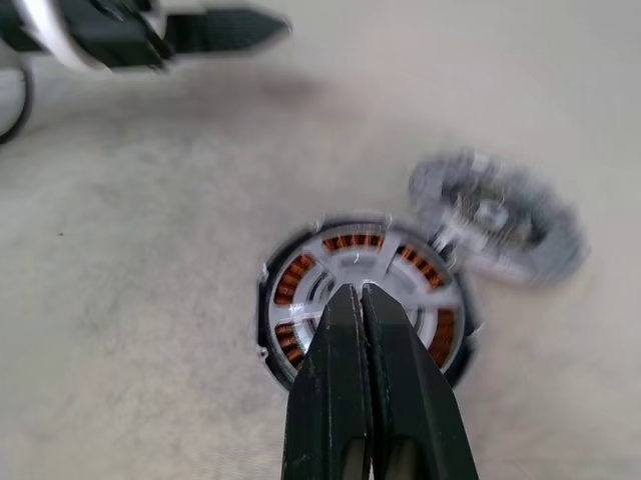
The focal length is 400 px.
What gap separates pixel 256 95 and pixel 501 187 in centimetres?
17.2

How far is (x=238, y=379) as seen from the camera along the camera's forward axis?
163 mm

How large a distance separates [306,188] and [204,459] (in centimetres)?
13.9

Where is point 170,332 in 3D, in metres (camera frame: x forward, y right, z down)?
(0.175, -0.064, 0.041)

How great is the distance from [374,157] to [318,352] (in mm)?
178

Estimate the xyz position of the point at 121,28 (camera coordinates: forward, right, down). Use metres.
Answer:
(0.187, -0.093, -0.101)

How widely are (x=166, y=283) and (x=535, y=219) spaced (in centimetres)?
17.6

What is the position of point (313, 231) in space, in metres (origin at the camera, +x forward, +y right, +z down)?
(0.155, 0.000, -0.003)

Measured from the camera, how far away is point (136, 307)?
0.183m

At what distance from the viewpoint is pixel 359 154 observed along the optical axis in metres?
0.236

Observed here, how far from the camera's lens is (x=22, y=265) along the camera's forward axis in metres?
0.198

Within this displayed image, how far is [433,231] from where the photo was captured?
183 mm

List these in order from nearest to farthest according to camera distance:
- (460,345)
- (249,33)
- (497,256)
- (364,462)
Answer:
(364,462) → (460,345) → (497,256) → (249,33)

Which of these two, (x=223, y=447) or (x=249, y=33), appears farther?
(x=249, y=33)

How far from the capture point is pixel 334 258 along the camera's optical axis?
150 mm

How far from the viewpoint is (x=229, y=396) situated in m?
0.159

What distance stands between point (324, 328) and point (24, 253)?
19.7 centimetres

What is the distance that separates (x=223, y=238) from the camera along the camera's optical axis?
20.4 cm

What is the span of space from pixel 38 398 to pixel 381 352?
0.525 feet

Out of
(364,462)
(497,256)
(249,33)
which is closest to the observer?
(364,462)

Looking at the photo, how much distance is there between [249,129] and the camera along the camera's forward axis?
25.4cm

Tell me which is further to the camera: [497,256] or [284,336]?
[497,256]

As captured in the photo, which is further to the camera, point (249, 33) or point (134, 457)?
point (249, 33)
